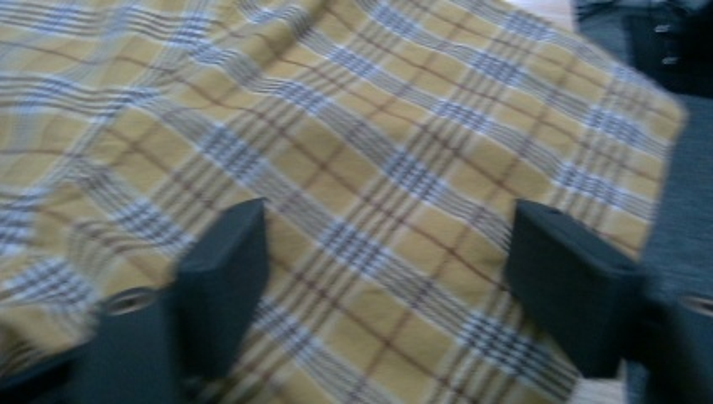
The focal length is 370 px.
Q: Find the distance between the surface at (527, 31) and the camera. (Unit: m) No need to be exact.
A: About 0.16 metres.
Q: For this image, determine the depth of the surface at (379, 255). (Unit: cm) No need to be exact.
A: The camera is 11 centimetres from the surface at (379, 255).
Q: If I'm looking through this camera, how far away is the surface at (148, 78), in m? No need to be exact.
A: That's 0.14 metres.
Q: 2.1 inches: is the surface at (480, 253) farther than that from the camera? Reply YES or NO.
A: YES.
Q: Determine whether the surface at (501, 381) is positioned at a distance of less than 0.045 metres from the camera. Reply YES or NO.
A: NO.
